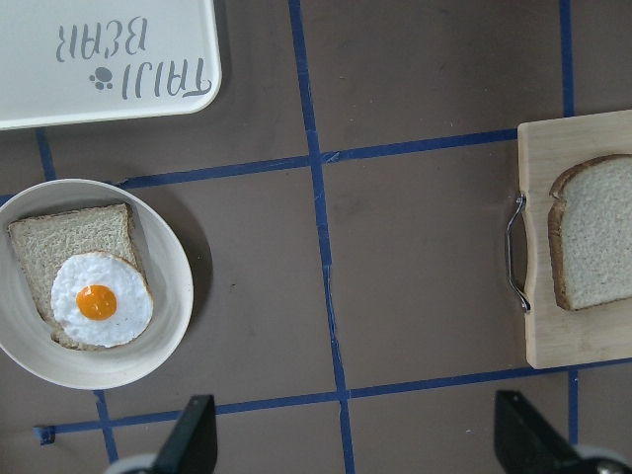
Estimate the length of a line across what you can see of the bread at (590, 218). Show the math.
Real size ≈ 13.5 cm
Edge pixels: (590, 160), (590, 306)
Size in the image = 306 - 160 = 146 px
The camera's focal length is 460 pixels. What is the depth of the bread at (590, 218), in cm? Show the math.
Distance from the camera = focal length × real size / size in the image = 460 × 13.5 / 146 = 42.5 cm
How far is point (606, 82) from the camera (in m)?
0.415
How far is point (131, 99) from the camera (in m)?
0.410
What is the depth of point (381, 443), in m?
0.477
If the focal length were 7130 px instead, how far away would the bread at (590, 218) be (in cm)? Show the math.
Distance from the camera = focal length × real size / size in the image = 7130 × 13.5 / 146 = 659.3 cm
